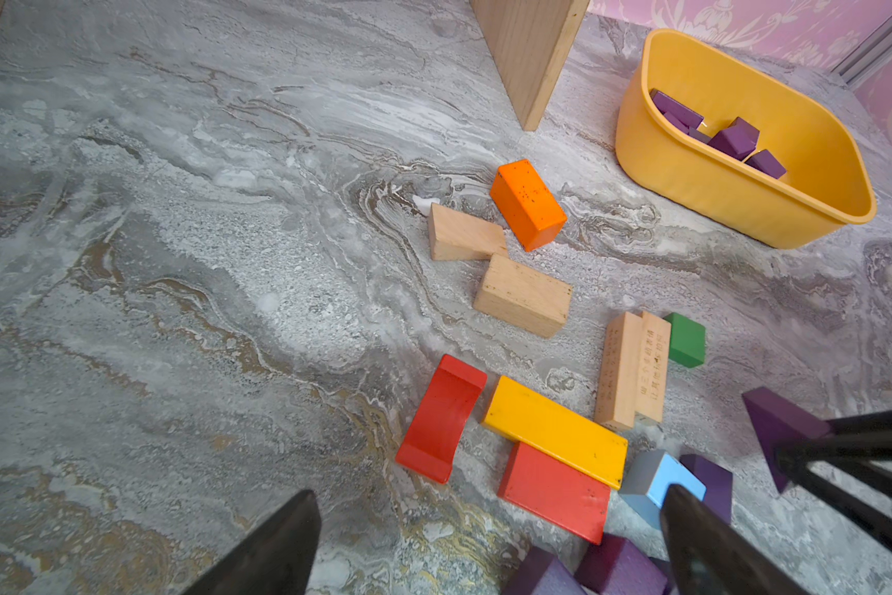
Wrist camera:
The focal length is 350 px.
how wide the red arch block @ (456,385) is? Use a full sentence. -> The true width of the red arch block @ (456,385) is 2.8 cm.
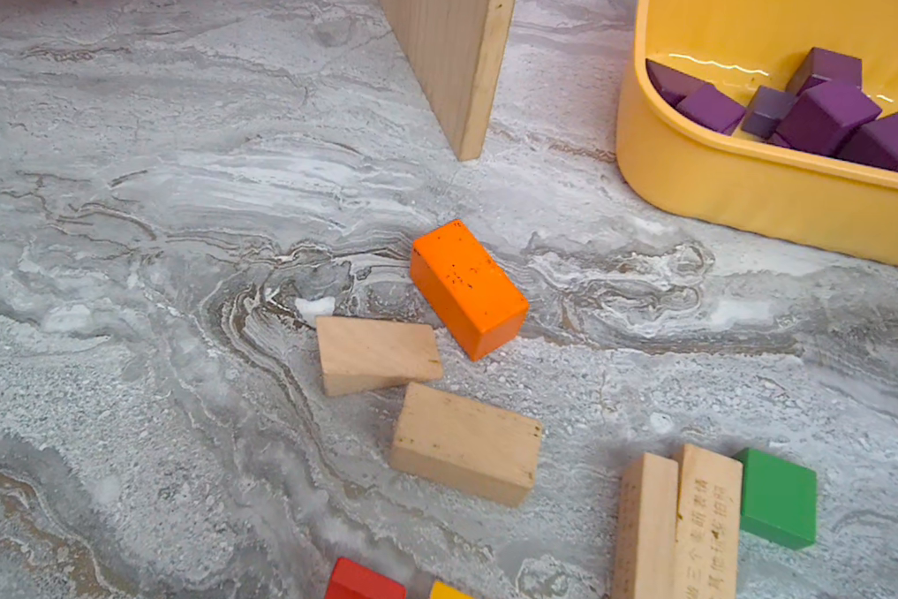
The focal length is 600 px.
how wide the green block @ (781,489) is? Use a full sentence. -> The true width of the green block @ (781,489) is 3.2 cm.
